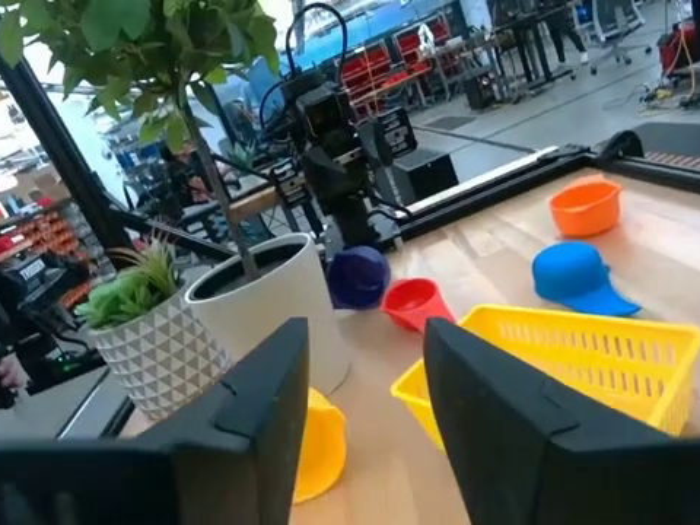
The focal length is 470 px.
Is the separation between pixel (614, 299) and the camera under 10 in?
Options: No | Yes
No
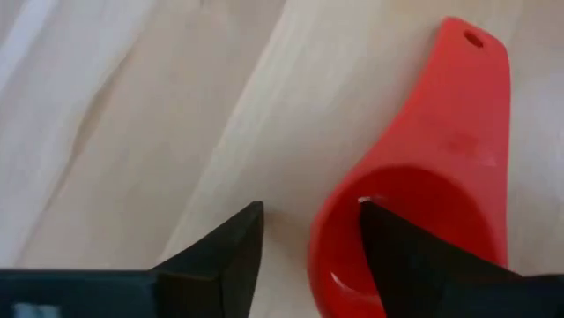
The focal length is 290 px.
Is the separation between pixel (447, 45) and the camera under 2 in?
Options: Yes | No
No
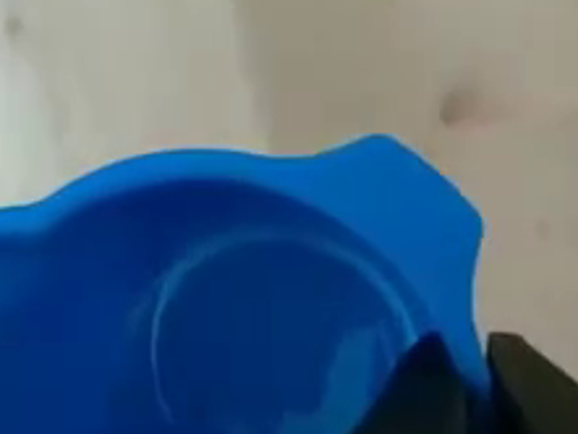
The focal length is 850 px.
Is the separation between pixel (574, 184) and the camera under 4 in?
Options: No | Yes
No
